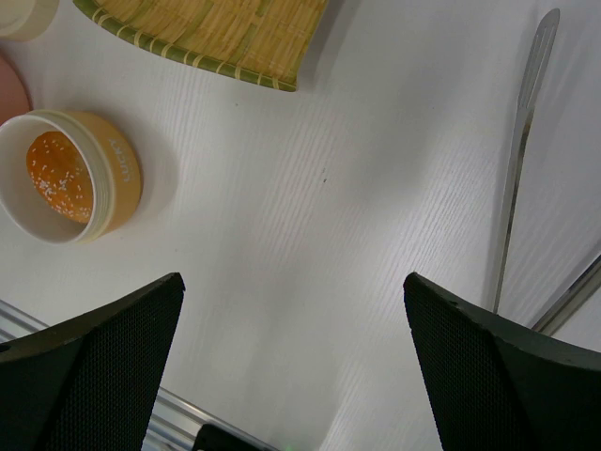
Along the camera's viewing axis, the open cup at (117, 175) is 30.5 cm out.
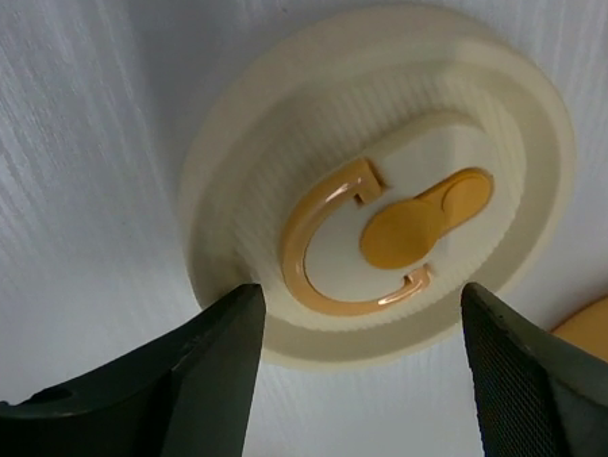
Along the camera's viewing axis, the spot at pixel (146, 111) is 12.6 cm out.
